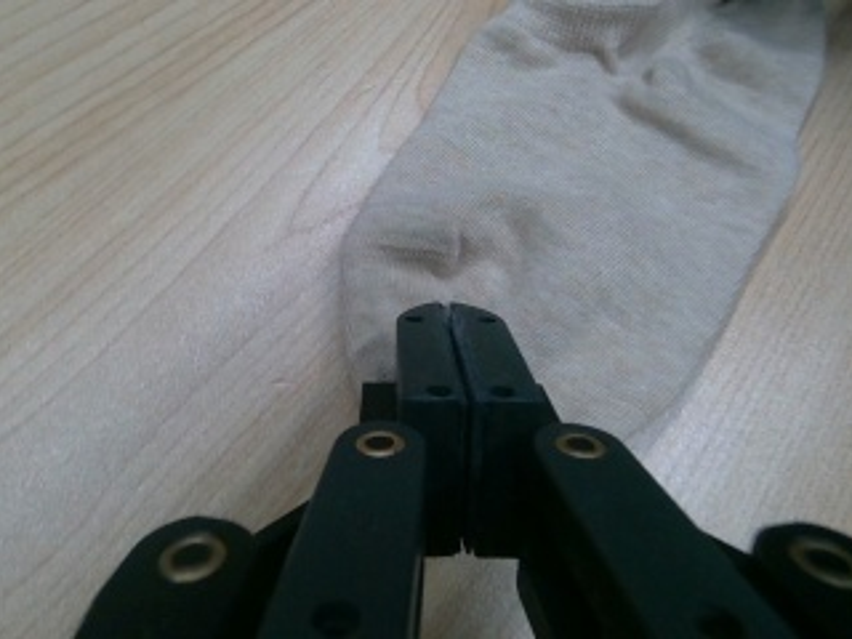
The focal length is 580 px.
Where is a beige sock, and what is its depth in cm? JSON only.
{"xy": [573, 206], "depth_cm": 12.0}
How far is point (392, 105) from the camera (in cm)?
14.2
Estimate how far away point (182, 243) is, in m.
0.123
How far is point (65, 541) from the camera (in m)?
0.099
